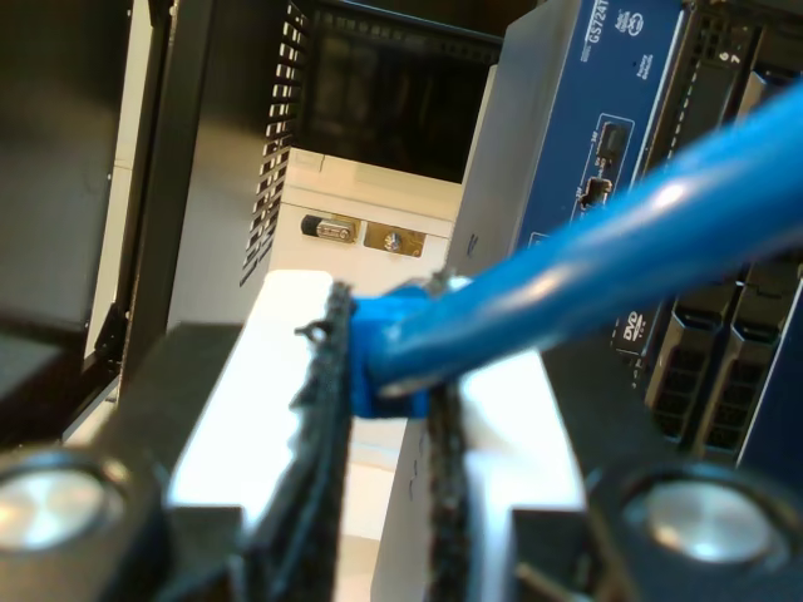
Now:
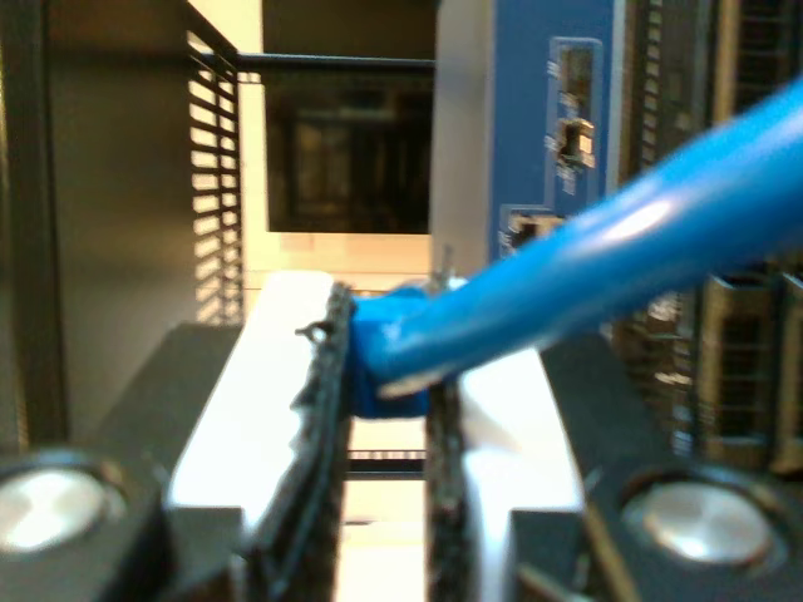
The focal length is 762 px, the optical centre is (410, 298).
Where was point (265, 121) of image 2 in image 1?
hidden
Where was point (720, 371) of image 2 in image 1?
[663, 386]
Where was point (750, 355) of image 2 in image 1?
[690, 379]
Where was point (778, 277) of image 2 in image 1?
[723, 326]
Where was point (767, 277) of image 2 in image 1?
[713, 324]
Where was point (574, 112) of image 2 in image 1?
[602, 172]
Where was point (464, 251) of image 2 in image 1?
[492, 249]
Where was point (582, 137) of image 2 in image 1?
[604, 192]
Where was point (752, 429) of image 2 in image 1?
[678, 432]
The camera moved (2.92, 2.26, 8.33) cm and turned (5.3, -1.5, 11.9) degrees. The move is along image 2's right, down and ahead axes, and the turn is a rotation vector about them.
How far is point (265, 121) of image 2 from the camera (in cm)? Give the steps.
In image 1: hidden, so can't triangulate
Depth ≈ 262.4 cm
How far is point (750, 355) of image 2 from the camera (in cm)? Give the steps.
In image 1: (690, 379)
Lens distortion: small
Corrected for the turn = (690, 379) rotated by (-5.3, 1.5, -11.9) degrees = (734, 389)
Disparity in y = 389 - 355 = 34 px
Pixels from centre = 389 - 298 = 91 px
Depth = (focal length · move down - pixels from centre · move ahead) / disparity = (762 · 2.26 - 91 · 8.33) / 34 = (1722.12 - 758.03) / 34 = 964.09 / 34 = 28.4 cm
